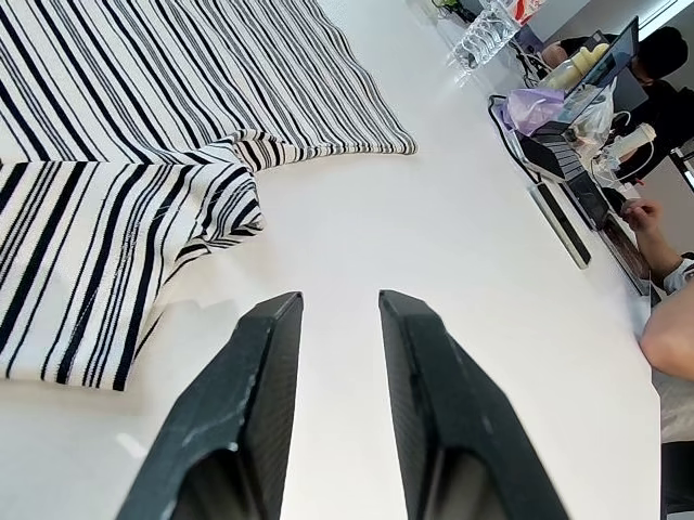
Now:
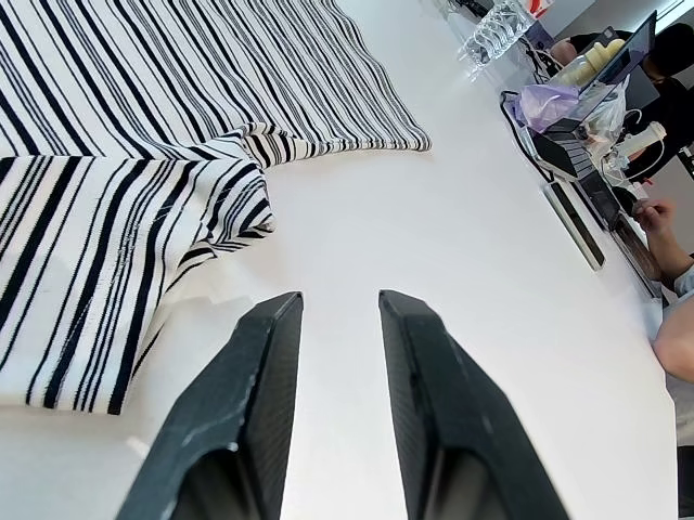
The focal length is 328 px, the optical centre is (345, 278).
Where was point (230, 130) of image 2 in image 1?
[223, 136]
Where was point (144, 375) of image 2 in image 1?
[145, 358]
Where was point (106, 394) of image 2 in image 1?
[111, 373]
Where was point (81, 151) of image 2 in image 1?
[87, 156]
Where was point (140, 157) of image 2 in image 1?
[140, 162]
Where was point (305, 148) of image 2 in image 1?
[294, 153]
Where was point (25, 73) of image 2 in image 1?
[34, 86]
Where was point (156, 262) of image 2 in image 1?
[155, 256]
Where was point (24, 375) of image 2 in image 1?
[39, 354]
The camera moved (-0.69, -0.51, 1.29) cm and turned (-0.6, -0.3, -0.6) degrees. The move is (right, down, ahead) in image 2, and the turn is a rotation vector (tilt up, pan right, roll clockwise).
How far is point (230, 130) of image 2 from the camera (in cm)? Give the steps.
In image 1: (223, 136)
Lens distortion: small
Without the rotation = (223, 136) rotated by (0.6, 0.3, 0.6) degrees = (226, 131)
Parallax in x = 226 - 230 = -4 px, too small to triangulate
Estimated depth ≈ 18.5 cm
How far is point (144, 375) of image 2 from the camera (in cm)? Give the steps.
In image 1: (145, 358)
Lens distortion: small
Without the rotation = (145, 358) rotated by (0.6, 0.3, 0.6) degrees = (147, 352)
Parallax in y = 352 - 375 = -23 px
Pixels from centre = 352 - 278 = 74 px
Depth = (focal length · move down - pixels from centre · move ahead) / parallax = (328 · (-0.51) - 74 · 1.29) / (-23) = (-167.28 - 95.46) / (-23) = -262.74 / (-23) = 11.4 cm
